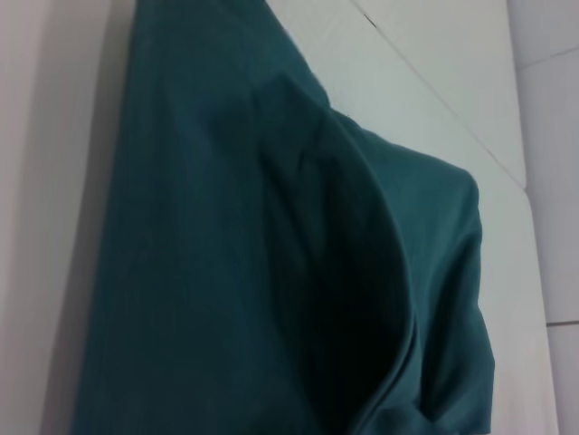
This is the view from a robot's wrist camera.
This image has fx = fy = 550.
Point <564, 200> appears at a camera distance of 29.6 inches.
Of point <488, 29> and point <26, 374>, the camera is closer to point <26, 374>.
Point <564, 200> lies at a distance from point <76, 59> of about 28.4 inches.
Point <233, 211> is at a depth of 9.1 inches.
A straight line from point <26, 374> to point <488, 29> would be 28.8 inches long.
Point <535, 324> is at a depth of 26.4 inches.
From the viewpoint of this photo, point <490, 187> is 24.3 inches away.
